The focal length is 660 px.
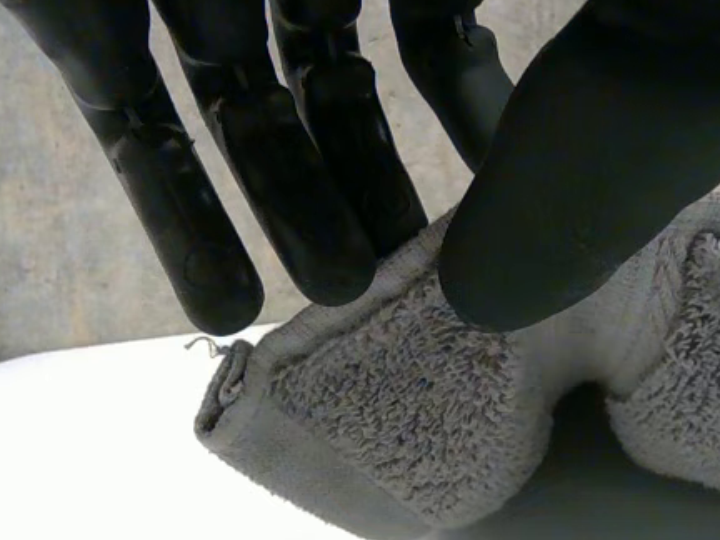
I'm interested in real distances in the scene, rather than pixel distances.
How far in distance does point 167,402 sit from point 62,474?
0.099 metres

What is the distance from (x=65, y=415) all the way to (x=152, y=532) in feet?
0.660

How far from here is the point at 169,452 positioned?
378 mm

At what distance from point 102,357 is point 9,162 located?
193 mm

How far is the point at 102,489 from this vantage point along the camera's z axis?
344mm

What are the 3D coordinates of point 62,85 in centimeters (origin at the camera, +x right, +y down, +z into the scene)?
(-26.1, -16.1, 60.6)

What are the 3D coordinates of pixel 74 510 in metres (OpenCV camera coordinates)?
(-0.141, 0.119, 0.325)

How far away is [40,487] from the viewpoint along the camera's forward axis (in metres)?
0.357

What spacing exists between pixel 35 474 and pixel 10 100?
369 millimetres

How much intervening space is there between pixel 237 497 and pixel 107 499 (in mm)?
71

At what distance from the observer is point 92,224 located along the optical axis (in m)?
0.628

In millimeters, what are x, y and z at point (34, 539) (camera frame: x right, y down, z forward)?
(-150, 124, 304)

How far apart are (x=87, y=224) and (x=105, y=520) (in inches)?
14.95

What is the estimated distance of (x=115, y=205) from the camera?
0.628 m

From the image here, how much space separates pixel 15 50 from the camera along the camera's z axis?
23.52 inches

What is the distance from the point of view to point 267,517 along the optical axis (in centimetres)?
29.2

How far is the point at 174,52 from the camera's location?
607 mm

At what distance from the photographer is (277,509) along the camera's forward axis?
297 mm
